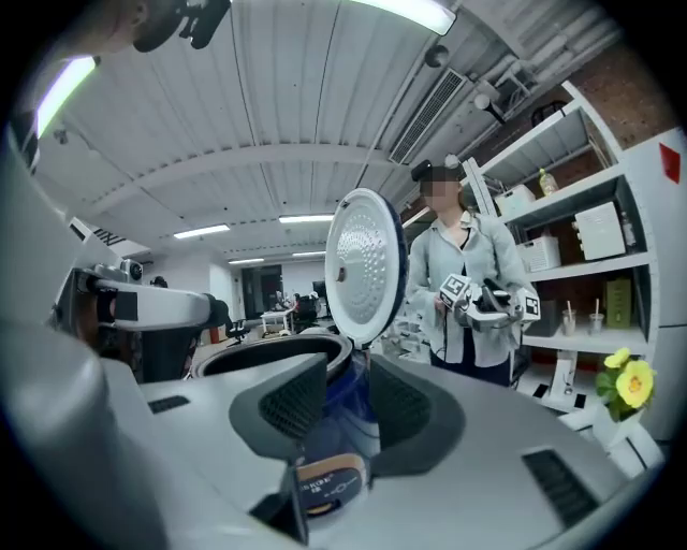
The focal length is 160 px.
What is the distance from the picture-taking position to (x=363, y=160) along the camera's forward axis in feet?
5.842

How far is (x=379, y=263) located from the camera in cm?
22.7

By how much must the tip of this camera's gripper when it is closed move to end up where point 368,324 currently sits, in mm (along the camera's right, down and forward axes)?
(40, 23, 138)

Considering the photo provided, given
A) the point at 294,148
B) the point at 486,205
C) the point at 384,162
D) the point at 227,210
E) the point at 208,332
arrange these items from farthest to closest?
the point at 208,332, the point at 227,210, the point at 384,162, the point at 294,148, the point at 486,205

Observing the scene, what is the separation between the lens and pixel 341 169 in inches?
84.44

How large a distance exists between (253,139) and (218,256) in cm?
431.9

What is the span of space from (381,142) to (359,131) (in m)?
0.352

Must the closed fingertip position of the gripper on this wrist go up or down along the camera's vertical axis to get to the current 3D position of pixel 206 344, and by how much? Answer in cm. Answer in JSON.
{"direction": "down", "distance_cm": 179.8}

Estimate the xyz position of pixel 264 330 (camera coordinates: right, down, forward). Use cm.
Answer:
(-182.8, 120.2, 325.5)

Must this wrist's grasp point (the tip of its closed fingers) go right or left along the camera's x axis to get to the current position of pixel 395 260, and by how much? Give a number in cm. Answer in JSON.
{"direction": "right", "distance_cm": 6.1}

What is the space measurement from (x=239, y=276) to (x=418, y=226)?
539.4cm

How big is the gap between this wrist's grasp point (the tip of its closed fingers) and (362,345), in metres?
0.143

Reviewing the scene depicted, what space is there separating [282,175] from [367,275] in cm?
254.5

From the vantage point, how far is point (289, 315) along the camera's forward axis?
4291 mm

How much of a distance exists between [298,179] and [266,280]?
3.500 metres

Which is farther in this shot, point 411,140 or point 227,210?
point 227,210

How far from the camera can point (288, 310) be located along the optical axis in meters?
3.932

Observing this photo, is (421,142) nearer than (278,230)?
Yes

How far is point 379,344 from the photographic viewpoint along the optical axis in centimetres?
274.7

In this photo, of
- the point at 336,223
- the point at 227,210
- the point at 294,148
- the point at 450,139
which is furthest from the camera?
the point at 227,210

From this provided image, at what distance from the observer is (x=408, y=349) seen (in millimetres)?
2029

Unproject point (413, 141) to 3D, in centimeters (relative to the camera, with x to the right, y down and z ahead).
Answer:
(72.2, -146.5, 138.6)

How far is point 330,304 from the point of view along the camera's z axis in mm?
377

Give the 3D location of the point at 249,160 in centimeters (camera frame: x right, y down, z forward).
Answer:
(-112.0, -132.3, 145.6)

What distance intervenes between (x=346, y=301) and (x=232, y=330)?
4.118m

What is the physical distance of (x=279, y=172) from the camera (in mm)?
1991
